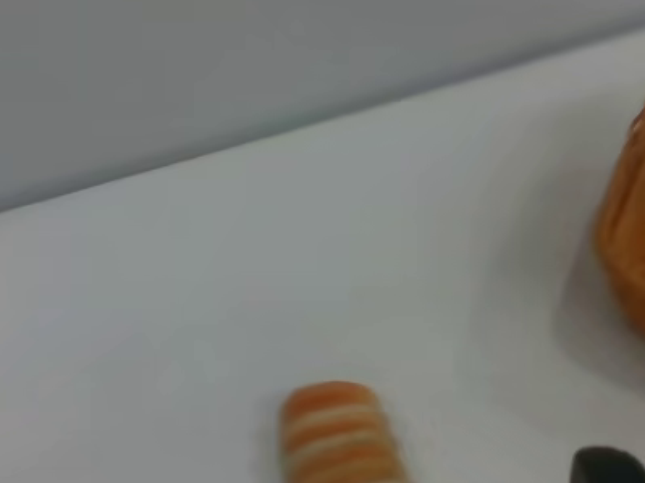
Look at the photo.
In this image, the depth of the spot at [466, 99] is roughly 71.5 cm.
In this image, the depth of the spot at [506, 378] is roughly 56.5 cm.
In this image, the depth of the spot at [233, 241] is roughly 63.7 cm.
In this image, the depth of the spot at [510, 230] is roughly 63.6 cm.
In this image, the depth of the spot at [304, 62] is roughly 68.2 cm.
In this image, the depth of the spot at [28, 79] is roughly 61.0 cm.
